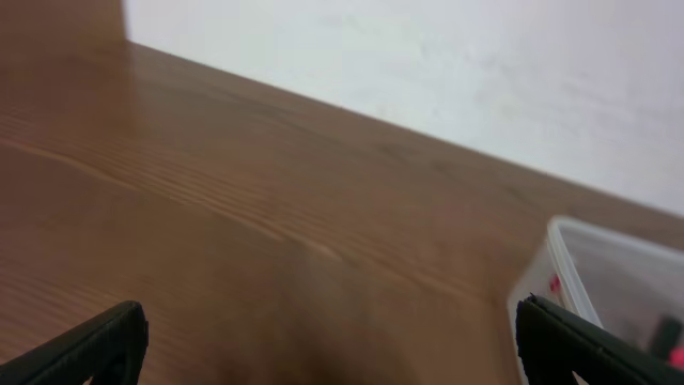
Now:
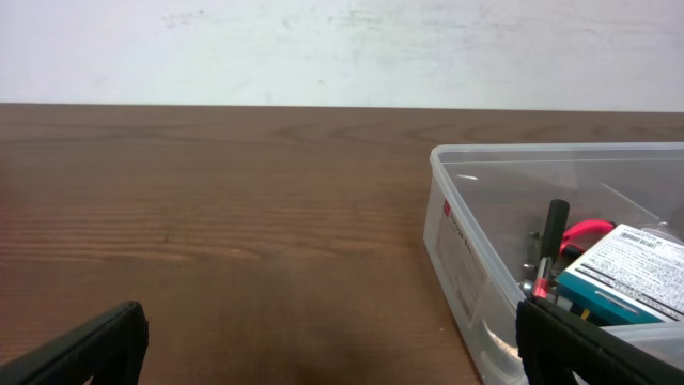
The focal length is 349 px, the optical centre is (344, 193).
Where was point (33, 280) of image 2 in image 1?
[156, 212]
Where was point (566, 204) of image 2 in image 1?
[678, 326]
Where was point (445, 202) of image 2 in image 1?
[554, 278]
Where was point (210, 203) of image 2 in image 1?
[310, 195]
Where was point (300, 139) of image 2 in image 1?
[402, 162]
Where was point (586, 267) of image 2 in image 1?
out of view
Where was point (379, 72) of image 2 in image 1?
[497, 121]
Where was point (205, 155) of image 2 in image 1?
[314, 149]
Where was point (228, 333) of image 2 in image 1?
[304, 323]
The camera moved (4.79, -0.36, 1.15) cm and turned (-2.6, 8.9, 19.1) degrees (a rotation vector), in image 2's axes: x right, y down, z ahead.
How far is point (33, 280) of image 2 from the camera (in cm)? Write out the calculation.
Same point in image 1: (156, 212)
Lens distortion: small
Corrected for the turn = (156, 212) rotated by (2.6, -8.9, -19.1) degrees = (98, 273)
Shift in x = 98 - 33 = 65 px
Pixels from centre = 98 - 344 = -246 px
Depth = (focal length × move right - pixels from centre × move ahead) / shift = (349 × 4.79 - (-246) × 1.15) / 65 = (1671.71 - (-282.9)) / 65 = 1954.61 / 65 = 30.1 cm
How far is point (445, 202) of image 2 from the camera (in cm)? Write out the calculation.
Same point in image 1: (554, 278)
Lens distortion: small
Corrected for the turn = (554, 278) rotated by (2.6, -8.9, -19.1) degrees = (498, 197)
Shift in x = 498 - 445 = 53 px
Pixels from centre = 498 - 344 = 154 px
Depth = (focal length × move right - pixels from centre × move ahead) / shift = (349 × 4.79 - 154 × 1.15) / 53 = (1671.71 - 177.1) / 53 = 1494.61 / 53 = 28.2 cm
